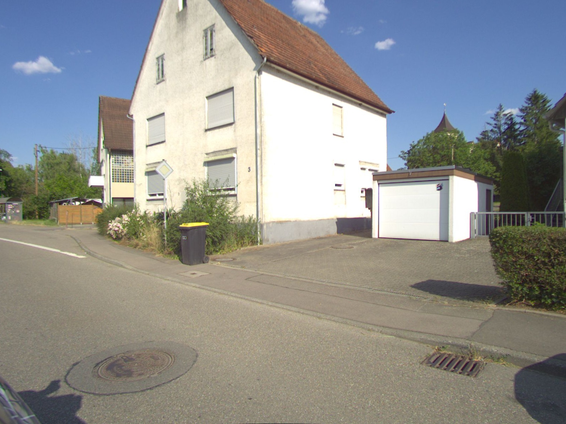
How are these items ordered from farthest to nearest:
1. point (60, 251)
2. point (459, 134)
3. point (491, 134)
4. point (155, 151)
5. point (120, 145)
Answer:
point (491, 134) → point (459, 134) → point (120, 145) → point (155, 151) → point (60, 251)

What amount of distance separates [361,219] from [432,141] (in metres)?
56.6

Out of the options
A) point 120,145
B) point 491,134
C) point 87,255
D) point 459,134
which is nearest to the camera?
point 87,255

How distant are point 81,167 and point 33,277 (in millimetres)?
81366

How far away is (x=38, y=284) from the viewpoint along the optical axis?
302 inches

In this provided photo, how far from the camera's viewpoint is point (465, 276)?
716cm

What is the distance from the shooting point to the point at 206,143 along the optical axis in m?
14.9

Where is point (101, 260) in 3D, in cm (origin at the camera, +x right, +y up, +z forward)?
(-564, -146, 1090)

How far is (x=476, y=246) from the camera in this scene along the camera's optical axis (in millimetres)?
11308

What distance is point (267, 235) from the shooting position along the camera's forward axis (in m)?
12.8

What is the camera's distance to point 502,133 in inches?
2779

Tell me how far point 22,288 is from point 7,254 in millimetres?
8491

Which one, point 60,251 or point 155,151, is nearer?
point 60,251

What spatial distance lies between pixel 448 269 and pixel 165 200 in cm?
1331

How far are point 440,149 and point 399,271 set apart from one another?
68.1m

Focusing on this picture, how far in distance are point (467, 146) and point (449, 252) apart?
6736cm

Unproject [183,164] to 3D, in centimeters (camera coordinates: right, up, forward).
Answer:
(-454, 209, 1607)

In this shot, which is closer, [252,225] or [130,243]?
[252,225]

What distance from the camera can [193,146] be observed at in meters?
15.5

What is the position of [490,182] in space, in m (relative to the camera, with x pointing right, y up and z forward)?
(9.24, 1.27, 15.80)

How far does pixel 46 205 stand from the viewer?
41375 mm

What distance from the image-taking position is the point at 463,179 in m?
12.6

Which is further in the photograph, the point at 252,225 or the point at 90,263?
the point at 252,225
